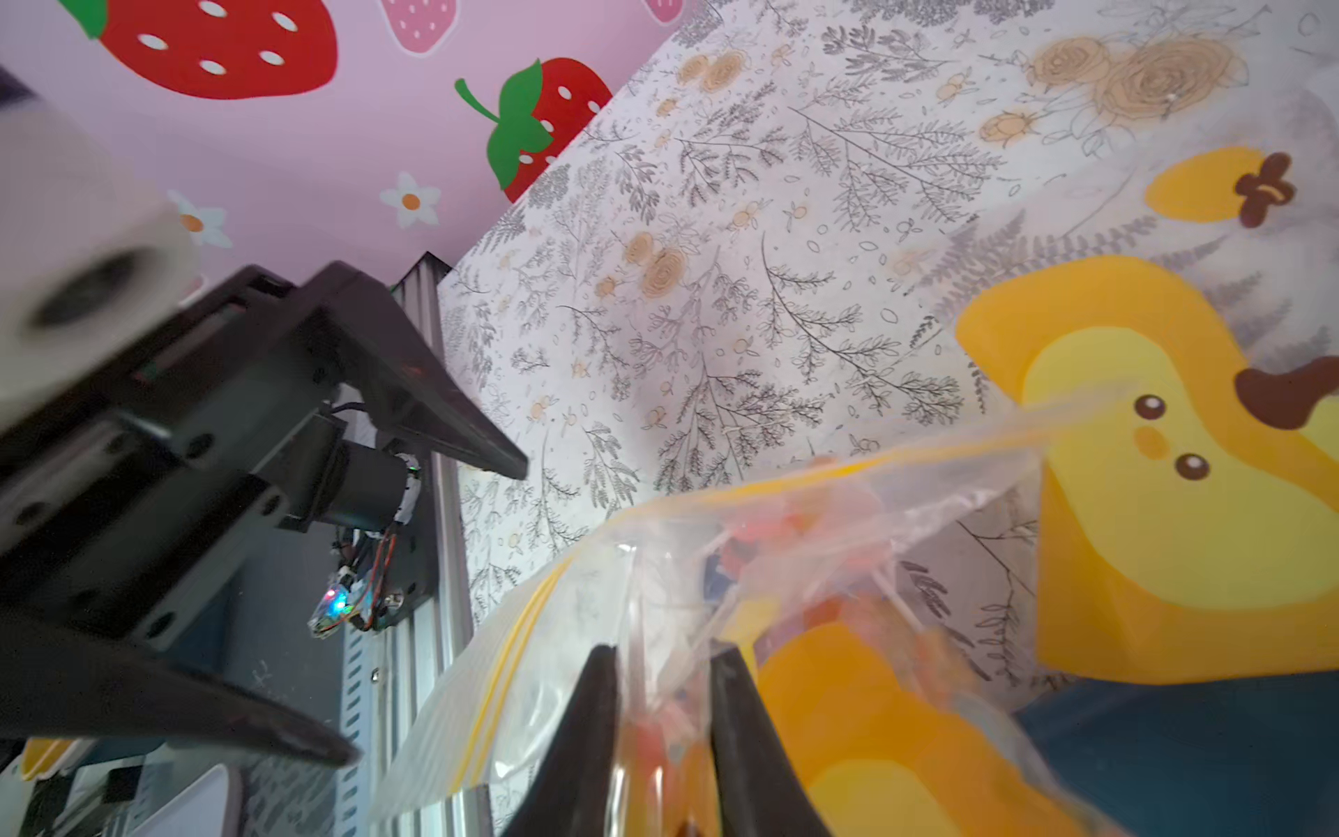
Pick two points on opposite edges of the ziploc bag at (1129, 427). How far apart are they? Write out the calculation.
Real size ≈ 20.2 cm
Edges: (1129, 157), (1129, 681)
Size in pixels = 681 − 157 = 524 px
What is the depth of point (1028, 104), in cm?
24.0
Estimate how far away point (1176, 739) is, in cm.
14.0
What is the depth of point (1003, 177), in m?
0.234
